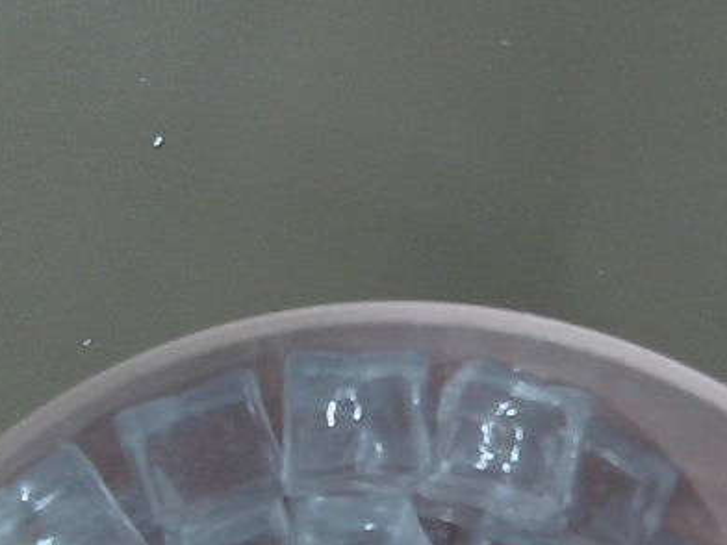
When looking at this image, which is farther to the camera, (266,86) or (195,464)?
(266,86)

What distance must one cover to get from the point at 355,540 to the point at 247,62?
159 mm

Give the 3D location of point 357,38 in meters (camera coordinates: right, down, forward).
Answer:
(-0.002, -0.067, 0.256)

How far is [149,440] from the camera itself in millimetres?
149

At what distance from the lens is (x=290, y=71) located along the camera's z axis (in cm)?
25.6

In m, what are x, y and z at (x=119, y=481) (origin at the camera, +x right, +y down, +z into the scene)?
(-0.043, 0.037, 0.152)

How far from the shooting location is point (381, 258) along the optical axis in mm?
239

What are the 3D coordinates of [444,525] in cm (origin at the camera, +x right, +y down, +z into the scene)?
(1.4, 4.4, 14.7)

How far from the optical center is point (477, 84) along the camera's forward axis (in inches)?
9.77

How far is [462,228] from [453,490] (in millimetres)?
106

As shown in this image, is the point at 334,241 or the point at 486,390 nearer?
the point at 486,390

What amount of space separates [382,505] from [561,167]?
0.13 meters

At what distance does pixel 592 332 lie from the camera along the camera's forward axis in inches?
8.87

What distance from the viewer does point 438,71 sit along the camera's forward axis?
0.822 ft

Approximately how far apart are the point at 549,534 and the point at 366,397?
40 millimetres

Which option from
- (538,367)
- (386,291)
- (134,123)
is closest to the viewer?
(538,367)

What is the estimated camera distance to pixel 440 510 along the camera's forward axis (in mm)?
146

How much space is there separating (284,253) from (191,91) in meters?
0.06

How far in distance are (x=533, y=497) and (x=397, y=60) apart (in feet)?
0.49

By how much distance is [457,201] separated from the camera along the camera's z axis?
241mm

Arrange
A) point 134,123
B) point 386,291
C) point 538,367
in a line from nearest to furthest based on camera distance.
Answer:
point 538,367
point 386,291
point 134,123

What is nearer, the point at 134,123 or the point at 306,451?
the point at 306,451

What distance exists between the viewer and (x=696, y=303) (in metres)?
0.23
